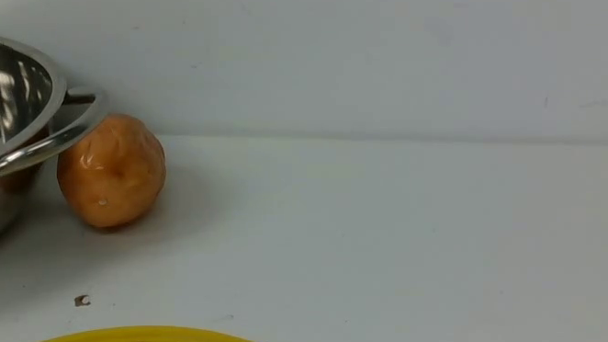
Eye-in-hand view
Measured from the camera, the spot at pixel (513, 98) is 22.5 inches away.
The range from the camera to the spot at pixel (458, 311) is 16.2 inches.
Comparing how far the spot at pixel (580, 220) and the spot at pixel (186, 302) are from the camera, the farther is the spot at pixel (580, 220).
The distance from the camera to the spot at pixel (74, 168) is 18.0 inches.
